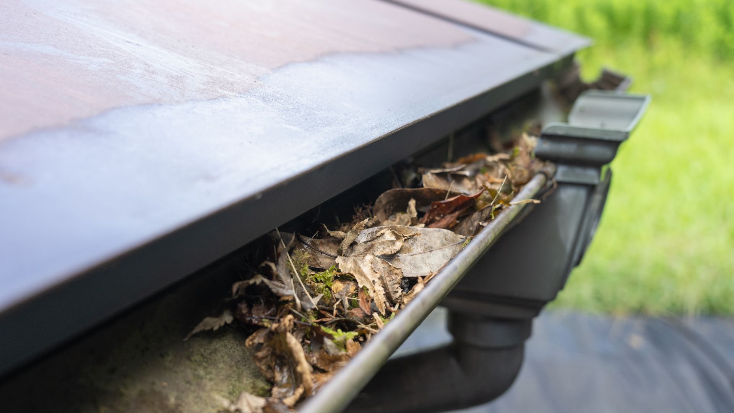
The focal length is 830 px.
Estimate the real-world distance between point (224, 203) and the twig at (294, 271).
1: 57 mm 2: 271 mm 3: 124 mm
Answer: 3: 124 mm
The brown dead leaf at (418, 248) is how far from the camera?
1: 392 mm 2: 619 mm
Answer: 2: 619 mm
At what distance from the camera does the twig at (294, 271) appear?
1: 575 mm 2: 264 mm
Answer: 1: 575 mm
Depth of point (224, 203) from the viewer?
1: 137 mm 2: 206 mm 3: 464 mm 4: 309 mm
Answer: 3: 464 mm
How much distance separates the camera from point (25, 251)?
1: 162 mm 2: 257 mm 3: 407 mm 4: 646 mm
Answer: 3: 407 mm
Can you tell how far point (93, 214) is from the camera?
1: 434 mm 2: 784 mm 3: 240 mm 4: 133 mm
Answer: 1: 434 mm
